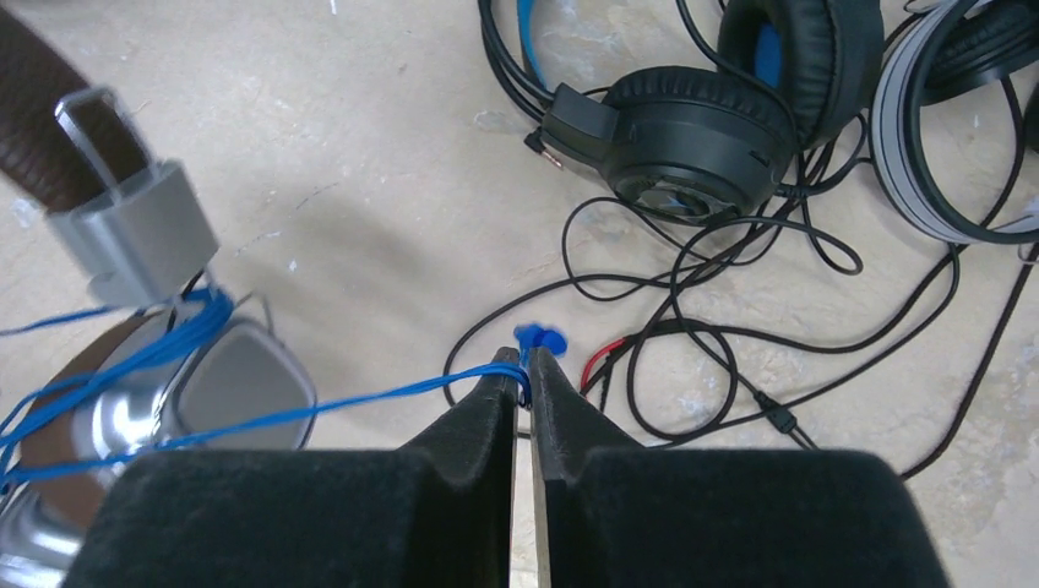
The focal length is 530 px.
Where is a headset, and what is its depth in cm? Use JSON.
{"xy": [690, 137], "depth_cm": 24.9}
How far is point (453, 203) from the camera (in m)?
0.331
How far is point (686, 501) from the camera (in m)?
0.032
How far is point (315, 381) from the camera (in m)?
0.332
